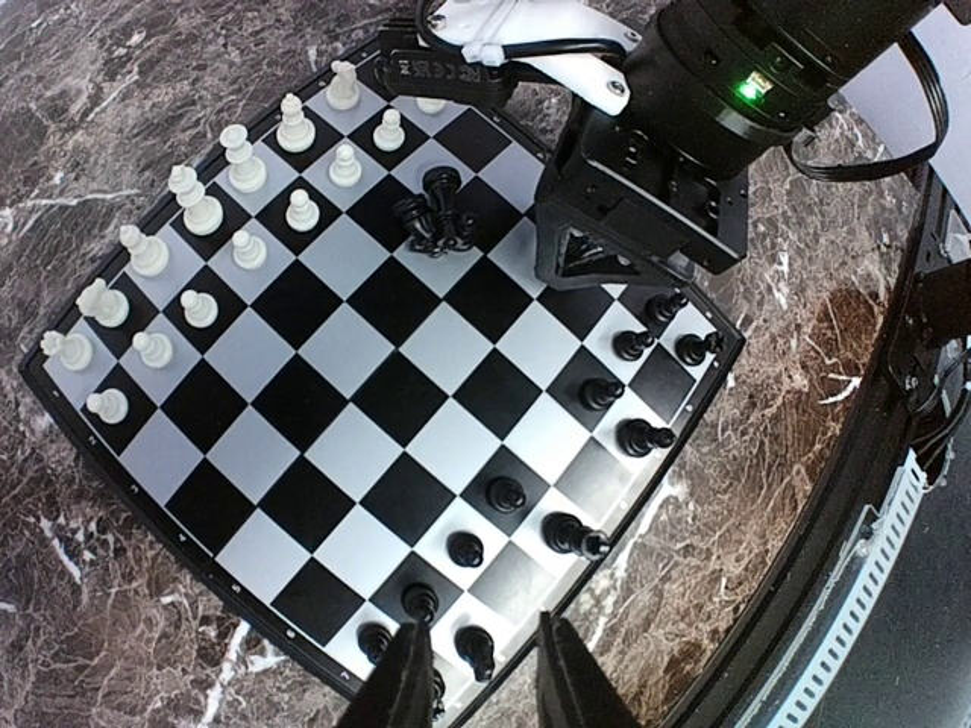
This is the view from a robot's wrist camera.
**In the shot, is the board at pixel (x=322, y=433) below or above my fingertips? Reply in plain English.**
In the shot, the board at pixel (x=322, y=433) is above the fingertips.

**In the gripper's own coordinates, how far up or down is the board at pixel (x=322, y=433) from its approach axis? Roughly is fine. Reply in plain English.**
Go 3 centimetres down.

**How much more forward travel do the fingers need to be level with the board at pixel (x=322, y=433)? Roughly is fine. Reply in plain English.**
Approximately 13 centimetres.

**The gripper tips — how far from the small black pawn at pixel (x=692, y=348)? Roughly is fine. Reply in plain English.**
I estimate 21 centimetres.

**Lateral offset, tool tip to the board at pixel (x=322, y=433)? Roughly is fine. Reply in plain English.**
Best guess: 7 centimetres left.

